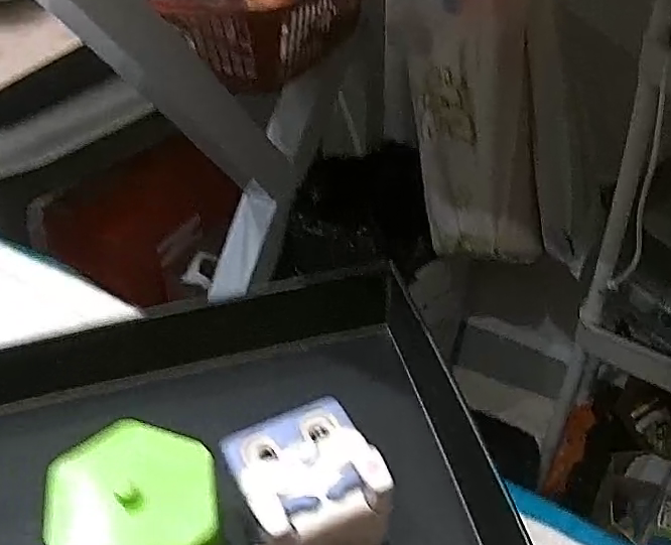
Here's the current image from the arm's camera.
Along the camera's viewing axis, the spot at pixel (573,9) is 22.9 inches out.
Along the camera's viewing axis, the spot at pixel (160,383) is 11.8 inches out.
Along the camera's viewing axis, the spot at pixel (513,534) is 8.6 inches out.
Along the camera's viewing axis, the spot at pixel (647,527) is 20.1 inches out.
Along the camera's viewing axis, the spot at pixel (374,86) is 30.5 inches out.
